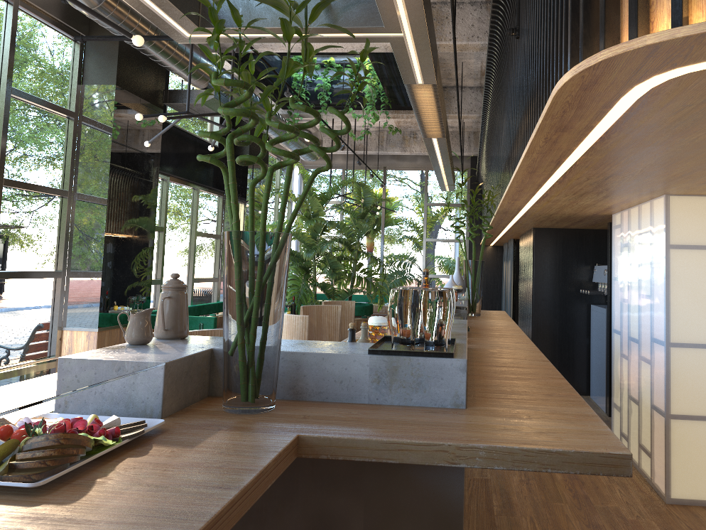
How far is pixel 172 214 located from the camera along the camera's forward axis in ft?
29.5

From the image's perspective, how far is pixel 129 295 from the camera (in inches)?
283

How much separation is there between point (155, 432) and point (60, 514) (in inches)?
20.7

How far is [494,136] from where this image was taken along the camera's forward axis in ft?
24.2

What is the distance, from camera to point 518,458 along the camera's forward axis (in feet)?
5.09

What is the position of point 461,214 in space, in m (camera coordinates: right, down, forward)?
(2.46, -1.13, 14.13)

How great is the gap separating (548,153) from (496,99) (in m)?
4.03

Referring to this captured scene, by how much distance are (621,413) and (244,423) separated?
441 centimetres

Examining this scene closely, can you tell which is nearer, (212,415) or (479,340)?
(212,415)

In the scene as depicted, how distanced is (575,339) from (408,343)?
6.12 m

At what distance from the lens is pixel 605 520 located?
3.81 m

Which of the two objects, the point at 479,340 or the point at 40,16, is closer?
the point at 479,340

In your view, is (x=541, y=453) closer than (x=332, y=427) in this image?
Yes

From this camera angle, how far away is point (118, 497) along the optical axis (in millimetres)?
1217

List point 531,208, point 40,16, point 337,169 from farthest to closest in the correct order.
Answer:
point 337,169
point 40,16
point 531,208

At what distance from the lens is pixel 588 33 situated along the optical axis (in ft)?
5.56

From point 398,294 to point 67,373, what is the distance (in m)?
0.96

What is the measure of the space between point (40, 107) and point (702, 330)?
6059mm

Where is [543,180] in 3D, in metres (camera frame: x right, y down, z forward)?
(1.15, -0.50, 3.69)

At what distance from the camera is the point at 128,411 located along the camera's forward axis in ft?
5.98

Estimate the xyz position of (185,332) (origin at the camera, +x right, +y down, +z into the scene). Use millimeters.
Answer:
(-594, 235, 2340)

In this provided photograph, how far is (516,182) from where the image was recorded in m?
3.80

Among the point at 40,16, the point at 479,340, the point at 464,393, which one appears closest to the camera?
the point at 464,393
